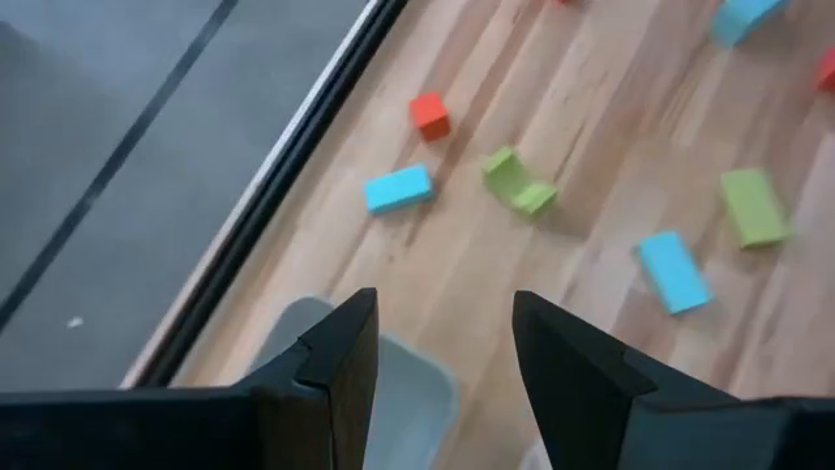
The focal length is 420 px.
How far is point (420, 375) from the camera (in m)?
0.345
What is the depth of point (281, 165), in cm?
41.6
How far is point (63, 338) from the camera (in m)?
1.434
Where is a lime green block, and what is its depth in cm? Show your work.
Position in the image: (752, 201)
Edges: (742, 170), (767, 243)
Span in the image = √((767 − 742)² + (243 − 170)²) = 77 px
True span ≈ 6.1 cm
Depth = focal length × true span ÷ span in the image = 420 × 6.1 ÷ 77 = 33.3 cm
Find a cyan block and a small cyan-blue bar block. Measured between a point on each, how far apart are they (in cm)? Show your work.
Cyan block: pixel (401, 188), depth ≈ 38.4 cm
Small cyan-blue bar block: pixel (666, 256), depth ≈ 32.7 cm
Offset across the image ≈ 21.7 cm
Depth offset = 38.4 − 32.7 = 5.7 cm
Total distance = √(offset across the image² + depth offset²) = √(21.7² + 5.7²) = 22.4 cm
